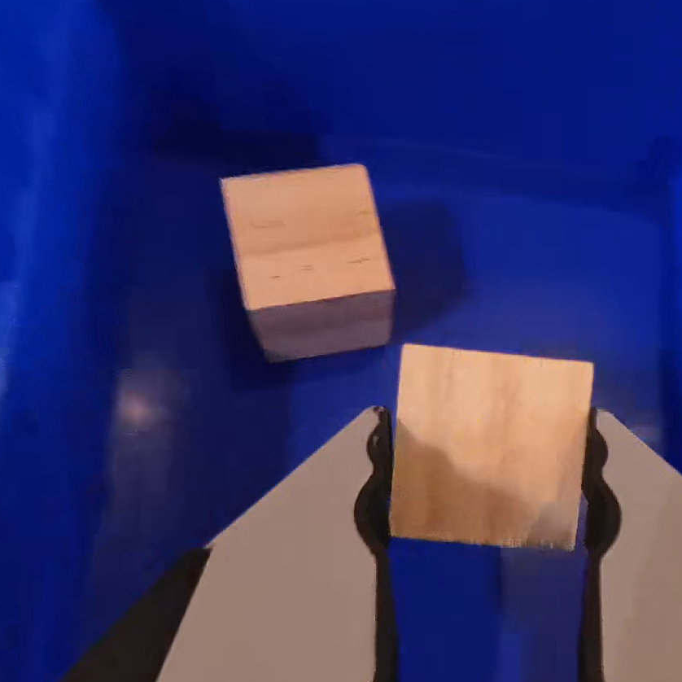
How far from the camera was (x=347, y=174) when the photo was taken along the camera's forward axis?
201 mm

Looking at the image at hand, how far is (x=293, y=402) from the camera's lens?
0.217 m

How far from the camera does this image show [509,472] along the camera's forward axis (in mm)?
124

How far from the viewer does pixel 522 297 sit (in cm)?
22.8

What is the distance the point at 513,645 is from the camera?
18.2cm

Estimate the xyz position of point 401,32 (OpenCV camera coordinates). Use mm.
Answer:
(22, -86, 216)

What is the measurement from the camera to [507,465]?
0.407 feet

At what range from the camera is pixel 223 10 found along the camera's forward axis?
22.1 cm

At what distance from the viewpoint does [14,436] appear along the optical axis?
173mm

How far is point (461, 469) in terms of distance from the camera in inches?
4.93
